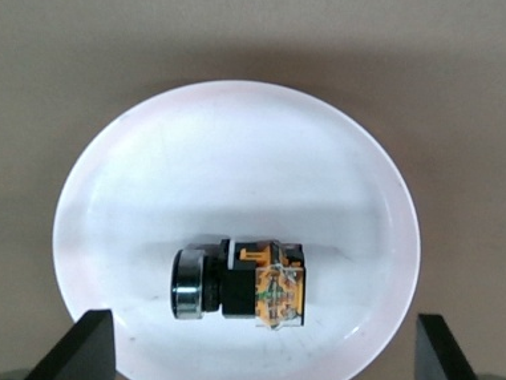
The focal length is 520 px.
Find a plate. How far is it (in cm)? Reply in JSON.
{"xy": [210, 162], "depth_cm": 26.4}
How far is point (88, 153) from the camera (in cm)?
24.1
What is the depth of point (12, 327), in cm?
28.7
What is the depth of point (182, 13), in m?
0.25
